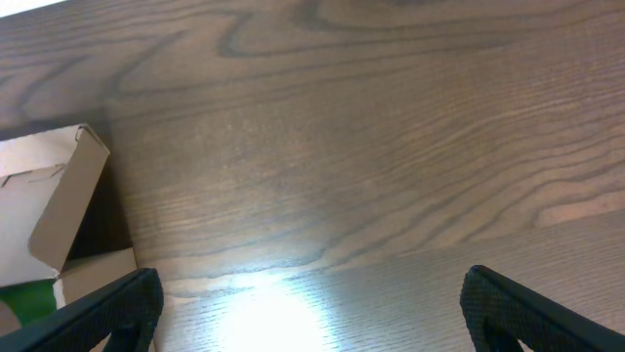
> Left of the end effector or right of it, where's the box at column 53, row 160?
left
> Say the depth of the box at column 53, row 160. Report lengths in inches. Just the number.
13.1
